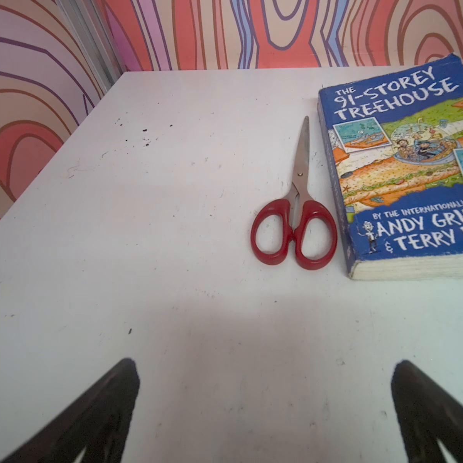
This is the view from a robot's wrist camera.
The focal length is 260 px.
1. In which lateral direction, left or right, does the book near 452,203 sit relative to the gripper? Tell me briefly.
Confirmed: right.
2. Determine the axial distance between the fingertips and the book near 452,203. Report lengths in centimetres. Tell me briefly.
About 9.5 cm, forward only.
3. Am I supposed to move up or down in my camera frame to point at the book near 452,203? Answer in a sentence.
Go up to aim at the book near 452,203.
